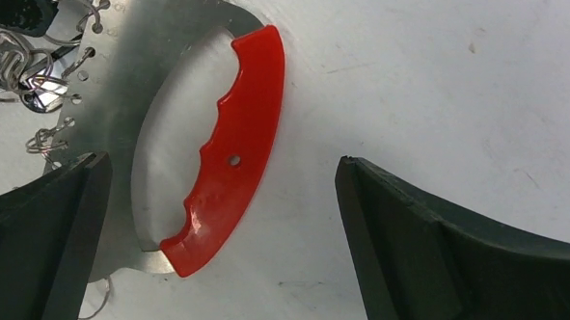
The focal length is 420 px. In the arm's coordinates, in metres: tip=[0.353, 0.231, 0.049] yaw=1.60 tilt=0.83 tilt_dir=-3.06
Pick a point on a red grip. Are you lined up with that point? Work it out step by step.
Red grip: pixel (234, 154)
Going straight down, the gripper lands at: (227, 149)
Error right in the image ≈ 0.003 m
Error up in the image ≈ -0.002 m
Image right, in the arm's axes = (cos(yaw), sin(yaw)) = (cos(1.60), sin(1.60)) = (-0.029, 1.000)
Image up, in the arm's axes = (-sin(yaw), cos(yaw)) = (-1.000, -0.029)
Move = error right * image right + error up * image up = 0.003 * (-0.029, 1.000) + (-0.002) * (-1.000, -0.029) = (0.002, 0.003) m
Goal = tip + move = (0.353, 0.231) + (0.002, 0.003) = (0.355, 0.234) m
Length of the move = sqrt(0.002^2 + 0.003^2) = 0.004 m
Lined up (within 0.02 m)? 0.004 < 0.02, so yes
